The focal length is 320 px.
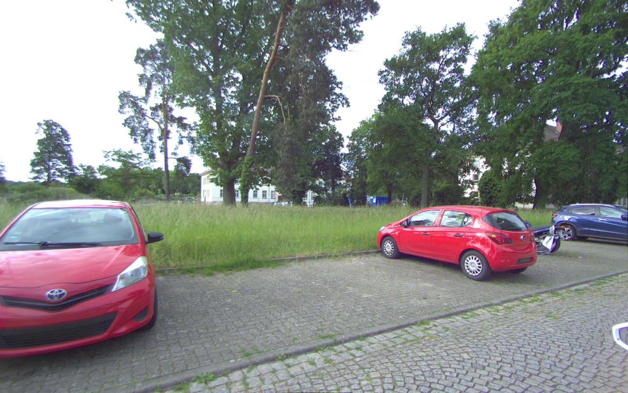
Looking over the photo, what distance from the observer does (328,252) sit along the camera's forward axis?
346 inches

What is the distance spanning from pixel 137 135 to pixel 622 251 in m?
47.4

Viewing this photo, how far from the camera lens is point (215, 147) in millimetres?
29372

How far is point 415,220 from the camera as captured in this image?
860cm

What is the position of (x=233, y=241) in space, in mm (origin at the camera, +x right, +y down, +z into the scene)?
(-2099, 1040, 8170)

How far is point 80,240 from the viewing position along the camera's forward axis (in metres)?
3.67

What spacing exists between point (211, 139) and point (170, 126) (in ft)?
50.4

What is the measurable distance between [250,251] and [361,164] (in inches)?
1845

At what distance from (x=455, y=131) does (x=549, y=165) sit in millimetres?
12212

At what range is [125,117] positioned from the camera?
41.1m

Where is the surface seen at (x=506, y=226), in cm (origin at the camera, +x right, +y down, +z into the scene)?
(394, 56, 668)

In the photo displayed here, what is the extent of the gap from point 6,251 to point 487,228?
7.41 m

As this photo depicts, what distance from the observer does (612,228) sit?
41.5ft

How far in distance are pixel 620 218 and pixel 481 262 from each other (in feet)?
34.0

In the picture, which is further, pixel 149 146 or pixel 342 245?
pixel 149 146

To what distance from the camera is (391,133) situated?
35564 mm

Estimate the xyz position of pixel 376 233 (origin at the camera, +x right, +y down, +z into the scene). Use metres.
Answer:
(1.73, 0.97, 9.28)

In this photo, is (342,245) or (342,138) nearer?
(342,245)

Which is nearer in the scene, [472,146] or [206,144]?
[472,146]

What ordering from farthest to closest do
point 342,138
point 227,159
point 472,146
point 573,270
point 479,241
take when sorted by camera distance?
point 342,138, point 227,159, point 472,146, point 573,270, point 479,241

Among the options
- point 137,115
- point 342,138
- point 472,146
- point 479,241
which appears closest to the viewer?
point 479,241

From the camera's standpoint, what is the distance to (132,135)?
4180cm

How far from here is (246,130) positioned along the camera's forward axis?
3109 cm
